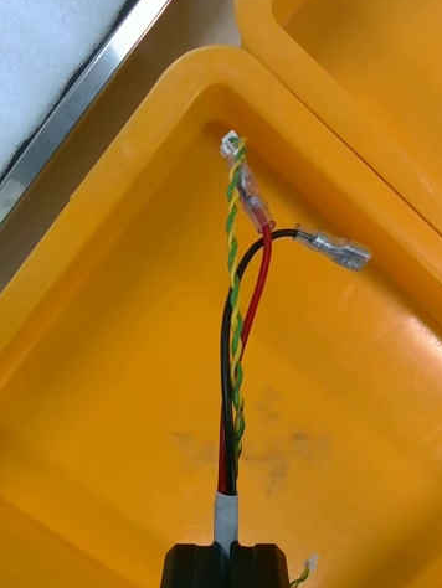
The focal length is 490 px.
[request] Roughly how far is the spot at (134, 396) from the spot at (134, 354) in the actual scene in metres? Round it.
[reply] My estimate is 0.03 m.
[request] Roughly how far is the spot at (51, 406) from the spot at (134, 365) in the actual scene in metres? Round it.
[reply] My estimate is 0.06 m.
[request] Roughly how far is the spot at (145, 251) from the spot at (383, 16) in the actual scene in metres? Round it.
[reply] My estimate is 0.17 m.
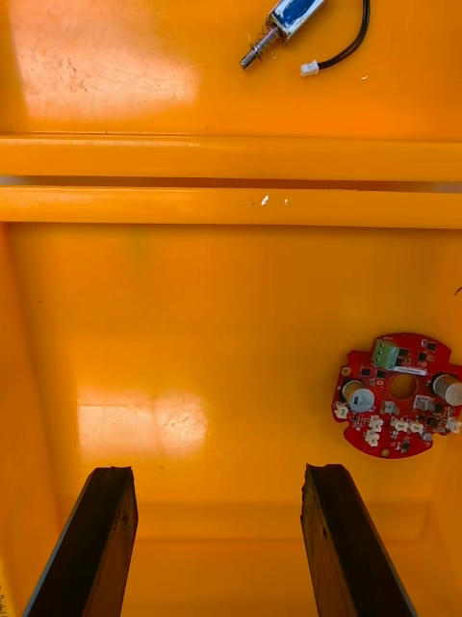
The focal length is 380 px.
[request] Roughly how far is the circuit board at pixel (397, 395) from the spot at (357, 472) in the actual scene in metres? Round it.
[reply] My estimate is 0.08 m.
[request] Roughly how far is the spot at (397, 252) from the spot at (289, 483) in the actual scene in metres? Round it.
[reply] My estimate is 0.19 m.
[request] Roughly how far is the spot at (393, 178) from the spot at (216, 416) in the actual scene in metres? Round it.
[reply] My estimate is 0.19 m.
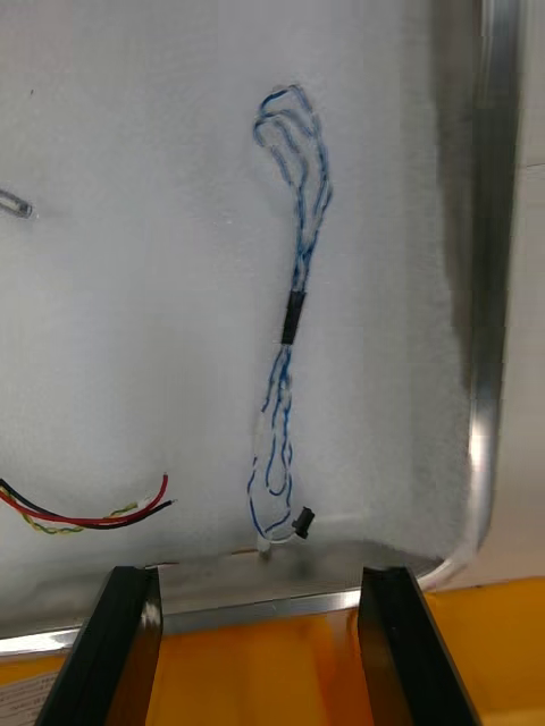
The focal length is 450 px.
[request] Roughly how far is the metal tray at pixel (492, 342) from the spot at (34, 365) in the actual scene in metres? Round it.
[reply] My estimate is 0.16 m.
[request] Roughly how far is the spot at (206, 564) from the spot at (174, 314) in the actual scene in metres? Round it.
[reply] My estimate is 0.12 m.
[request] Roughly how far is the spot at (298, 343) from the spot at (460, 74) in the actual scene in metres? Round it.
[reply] My estimate is 0.10 m.
